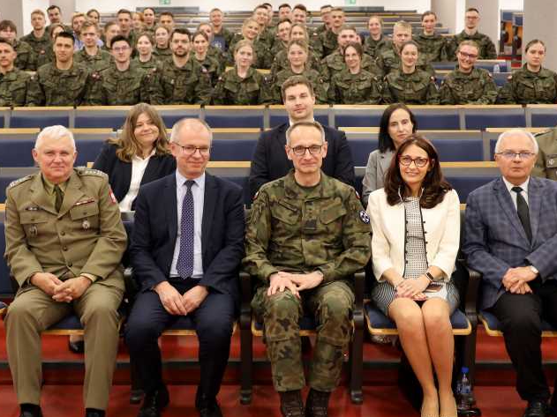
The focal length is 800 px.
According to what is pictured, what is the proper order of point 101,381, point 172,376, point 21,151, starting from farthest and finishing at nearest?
point 21,151, point 172,376, point 101,381

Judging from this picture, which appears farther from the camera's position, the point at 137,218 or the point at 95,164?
the point at 95,164

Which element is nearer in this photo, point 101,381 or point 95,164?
point 101,381

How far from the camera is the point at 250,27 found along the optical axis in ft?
29.5

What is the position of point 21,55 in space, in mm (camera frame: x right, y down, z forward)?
(-2991, -1788, 9392)

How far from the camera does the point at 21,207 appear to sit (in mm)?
3525

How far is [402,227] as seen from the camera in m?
3.52

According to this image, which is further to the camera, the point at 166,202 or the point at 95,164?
the point at 95,164

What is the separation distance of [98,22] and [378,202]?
841cm

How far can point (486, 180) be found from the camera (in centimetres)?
451

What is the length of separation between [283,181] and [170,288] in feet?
2.30

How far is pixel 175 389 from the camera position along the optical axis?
3.68 m

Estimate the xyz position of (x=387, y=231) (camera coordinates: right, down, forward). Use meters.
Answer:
(0.48, 0.10, 3.52)

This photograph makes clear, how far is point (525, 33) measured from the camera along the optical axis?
9400 millimetres

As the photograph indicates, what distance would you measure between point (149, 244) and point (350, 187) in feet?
3.07

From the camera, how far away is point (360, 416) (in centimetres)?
336

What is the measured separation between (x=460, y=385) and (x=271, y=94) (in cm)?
412

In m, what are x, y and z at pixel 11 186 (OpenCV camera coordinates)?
(-1.18, -0.10, 3.57)

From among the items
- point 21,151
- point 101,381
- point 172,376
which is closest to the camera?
point 101,381

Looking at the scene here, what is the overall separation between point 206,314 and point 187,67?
4383 millimetres

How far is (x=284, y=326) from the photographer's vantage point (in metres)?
3.21

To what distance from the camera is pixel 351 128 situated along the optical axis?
5770 mm

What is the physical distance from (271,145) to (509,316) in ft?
5.47
